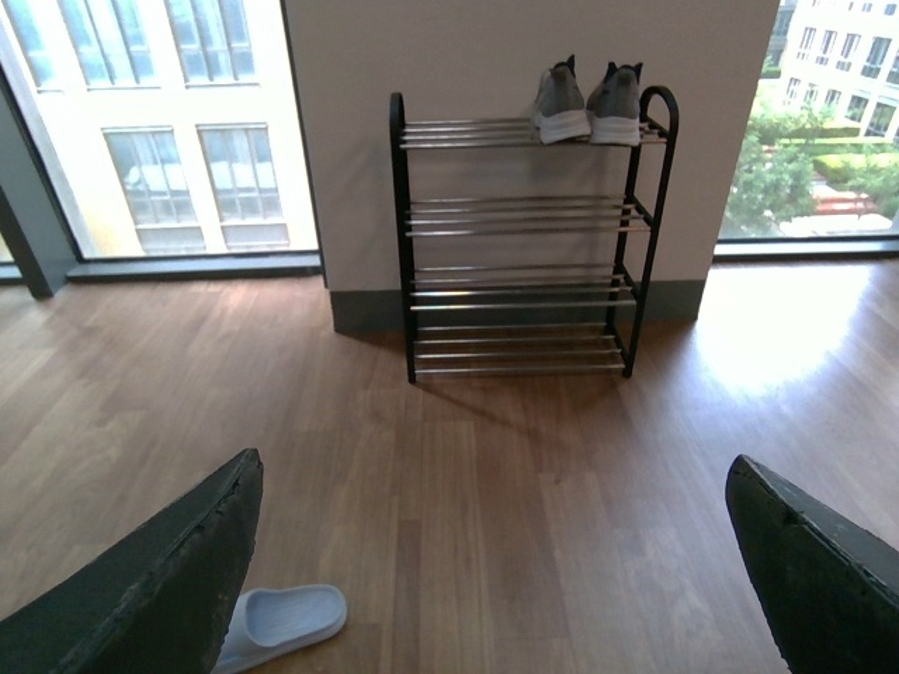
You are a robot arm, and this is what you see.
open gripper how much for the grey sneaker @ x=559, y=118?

About 3.2in, judging by the image.

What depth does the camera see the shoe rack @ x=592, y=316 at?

About 52.9in from the camera.

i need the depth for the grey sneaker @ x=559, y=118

That's 36.1in.

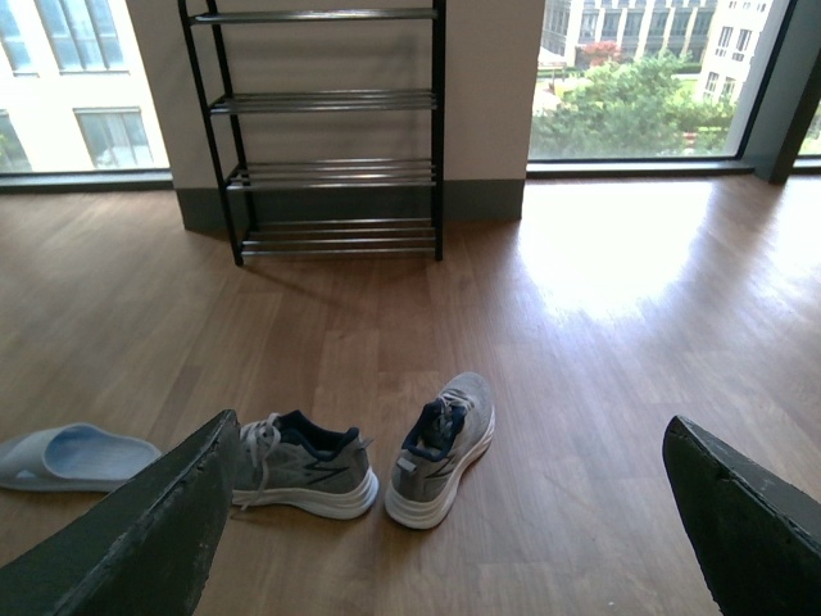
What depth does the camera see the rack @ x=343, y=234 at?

About 53.9in from the camera.

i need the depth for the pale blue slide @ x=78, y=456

That's 27.7in.

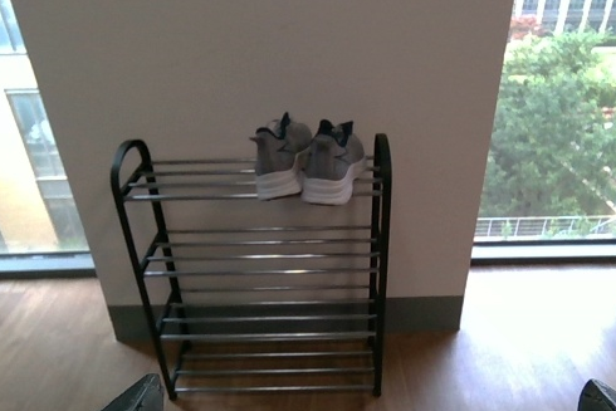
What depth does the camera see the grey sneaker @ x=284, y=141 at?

About 33.0in from the camera.

